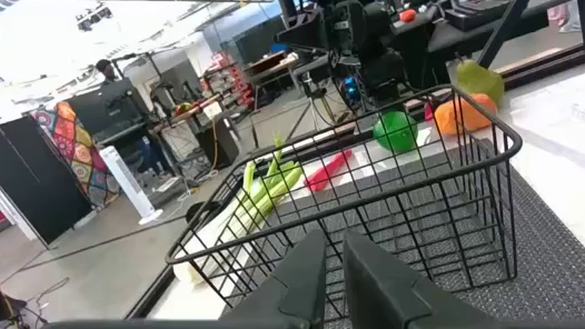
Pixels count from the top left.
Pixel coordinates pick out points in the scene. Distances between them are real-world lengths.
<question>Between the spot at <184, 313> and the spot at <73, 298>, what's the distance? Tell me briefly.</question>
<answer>About 302 centimetres.</answer>
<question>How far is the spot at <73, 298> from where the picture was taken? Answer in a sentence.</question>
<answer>It's about 281 centimetres away.</answer>
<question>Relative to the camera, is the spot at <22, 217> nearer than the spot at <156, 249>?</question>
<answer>Nope.</answer>
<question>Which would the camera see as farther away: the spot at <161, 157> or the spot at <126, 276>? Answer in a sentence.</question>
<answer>The more distant is the spot at <161, 157>.</answer>
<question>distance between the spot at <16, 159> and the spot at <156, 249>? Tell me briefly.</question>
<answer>Looks like 267 centimetres.</answer>
